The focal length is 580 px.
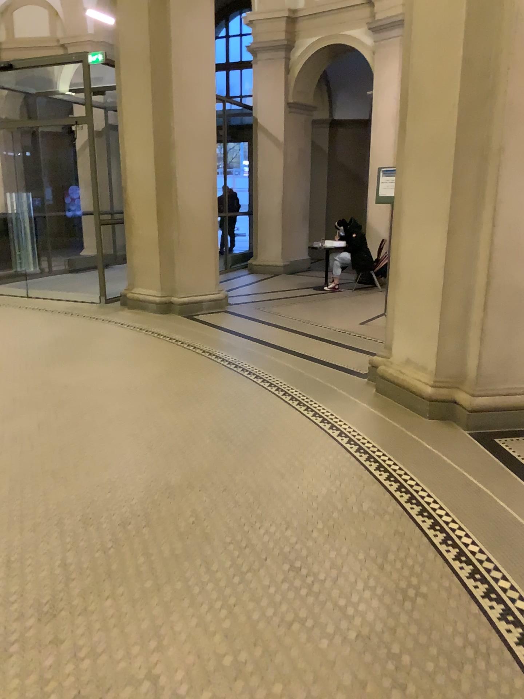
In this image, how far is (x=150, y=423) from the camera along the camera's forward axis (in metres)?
3.92

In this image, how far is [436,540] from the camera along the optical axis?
2.59 m

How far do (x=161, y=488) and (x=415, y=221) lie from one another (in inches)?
101

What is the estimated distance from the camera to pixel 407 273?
4328 millimetres

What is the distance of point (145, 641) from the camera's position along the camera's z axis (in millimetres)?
2014

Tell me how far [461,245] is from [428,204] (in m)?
0.39

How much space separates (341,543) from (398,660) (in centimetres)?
67

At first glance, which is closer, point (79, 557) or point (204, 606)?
point (204, 606)

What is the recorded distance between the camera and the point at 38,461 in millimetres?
3352

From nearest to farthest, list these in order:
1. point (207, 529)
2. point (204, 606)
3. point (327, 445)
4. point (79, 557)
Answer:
point (204, 606) → point (79, 557) → point (207, 529) → point (327, 445)

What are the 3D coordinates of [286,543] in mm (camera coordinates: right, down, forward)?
(115, 899, 2580)

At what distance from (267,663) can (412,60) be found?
3.78 m

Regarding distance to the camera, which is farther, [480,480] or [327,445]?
[327,445]

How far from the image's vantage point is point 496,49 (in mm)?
3420

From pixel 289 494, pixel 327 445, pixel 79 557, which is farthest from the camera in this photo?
pixel 327 445

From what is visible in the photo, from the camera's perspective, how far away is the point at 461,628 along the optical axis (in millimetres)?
2080

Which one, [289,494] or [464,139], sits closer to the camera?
[289,494]

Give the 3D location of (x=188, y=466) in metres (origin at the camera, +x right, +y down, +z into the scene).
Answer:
(-0.42, 0.72, 3.32)

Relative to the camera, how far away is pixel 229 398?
4379 millimetres

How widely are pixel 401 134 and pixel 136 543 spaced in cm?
341

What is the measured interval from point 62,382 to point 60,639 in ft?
9.50

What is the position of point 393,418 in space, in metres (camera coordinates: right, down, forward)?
(0.92, 0.53, 4.03)

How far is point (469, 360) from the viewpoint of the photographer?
12.7 ft
